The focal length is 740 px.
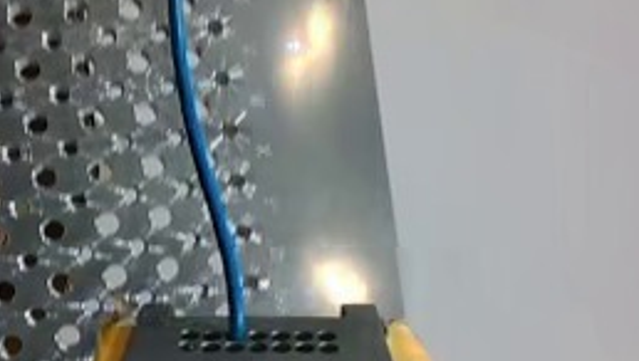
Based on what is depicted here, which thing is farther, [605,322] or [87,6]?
[605,322]

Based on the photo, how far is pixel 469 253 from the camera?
1.049ft

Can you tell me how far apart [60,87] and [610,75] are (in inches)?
9.15

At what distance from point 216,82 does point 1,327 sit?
121 millimetres

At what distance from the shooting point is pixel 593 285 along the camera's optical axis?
1.100 feet

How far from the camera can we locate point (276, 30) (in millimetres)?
295

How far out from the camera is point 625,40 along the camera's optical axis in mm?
348

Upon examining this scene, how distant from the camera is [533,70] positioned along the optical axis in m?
0.334

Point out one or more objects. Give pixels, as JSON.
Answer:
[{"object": "blue cable", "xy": [204, 164]}]

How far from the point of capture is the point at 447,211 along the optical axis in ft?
1.044

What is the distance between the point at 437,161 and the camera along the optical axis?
31.9 cm

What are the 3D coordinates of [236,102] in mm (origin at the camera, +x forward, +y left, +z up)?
(287, 32, 30)

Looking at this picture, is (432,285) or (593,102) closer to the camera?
(432,285)

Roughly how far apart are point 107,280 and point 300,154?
0.290ft

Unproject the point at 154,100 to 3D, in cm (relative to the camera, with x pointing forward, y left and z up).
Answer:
(27.9, 6.2, 3.0)

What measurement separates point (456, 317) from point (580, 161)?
0.087 metres

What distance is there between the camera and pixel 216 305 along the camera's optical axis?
0.908 feet

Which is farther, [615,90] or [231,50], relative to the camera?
[615,90]
